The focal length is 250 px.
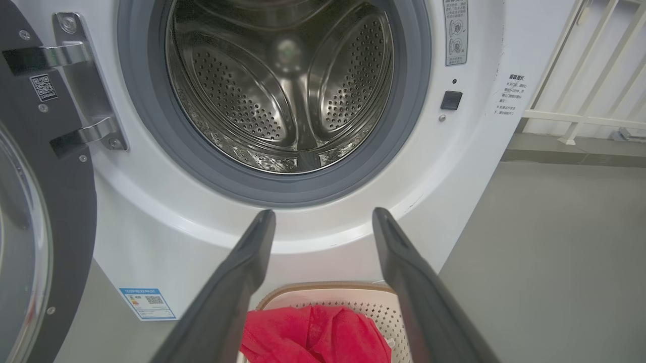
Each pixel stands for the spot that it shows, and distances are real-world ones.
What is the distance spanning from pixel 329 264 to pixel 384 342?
173mm

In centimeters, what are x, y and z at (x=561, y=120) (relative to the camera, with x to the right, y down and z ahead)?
(120.4, -36.5, 117.8)

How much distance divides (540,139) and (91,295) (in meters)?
1.853

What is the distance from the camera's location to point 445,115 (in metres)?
0.299

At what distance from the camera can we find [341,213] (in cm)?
37.9

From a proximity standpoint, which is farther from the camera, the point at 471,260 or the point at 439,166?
the point at 471,260

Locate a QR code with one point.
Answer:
[43,86]

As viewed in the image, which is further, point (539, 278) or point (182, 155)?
point (539, 278)

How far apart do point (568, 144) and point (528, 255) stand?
83.0 cm

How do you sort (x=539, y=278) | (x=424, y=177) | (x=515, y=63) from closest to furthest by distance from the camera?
(x=515, y=63) < (x=424, y=177) < (x=539, y=278)

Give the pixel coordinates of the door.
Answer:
[70, 201]

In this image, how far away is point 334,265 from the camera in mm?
424

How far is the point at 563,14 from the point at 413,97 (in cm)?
15.2

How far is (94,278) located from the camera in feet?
1.594

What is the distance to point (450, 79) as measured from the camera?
27.2 centimetres

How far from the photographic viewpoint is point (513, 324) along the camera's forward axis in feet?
1.940

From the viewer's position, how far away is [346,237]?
0.397 meters

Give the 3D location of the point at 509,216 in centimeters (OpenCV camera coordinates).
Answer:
(77.6, 10.3, 99.7)

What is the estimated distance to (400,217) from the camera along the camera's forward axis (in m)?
0.369
